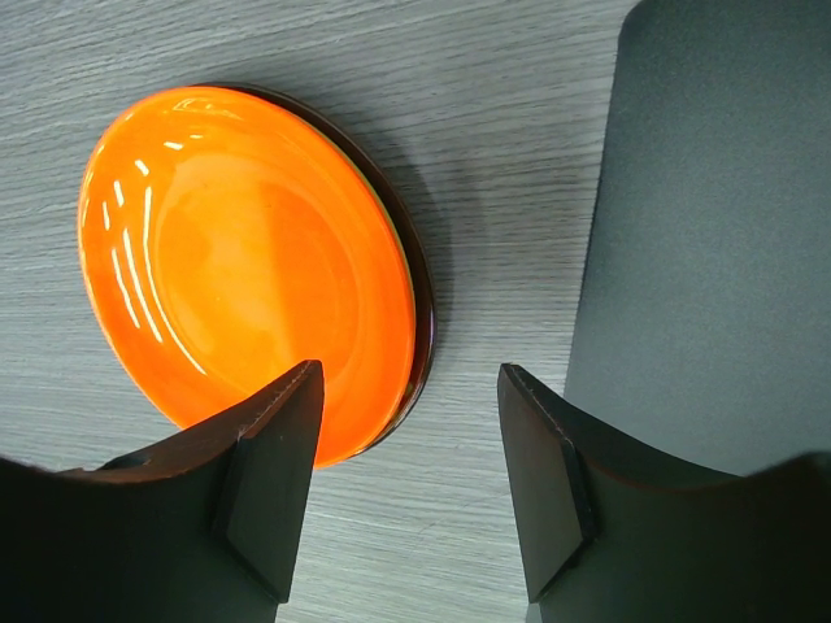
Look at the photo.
If I wanted my jaws lined up with the orange plate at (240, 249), how far would I slide sideways? Give it in mm.
left 68 mm
What is the forward (approach-axis) distance from the jaw tips to the orange plate? Give it in mm.
about 66 mm
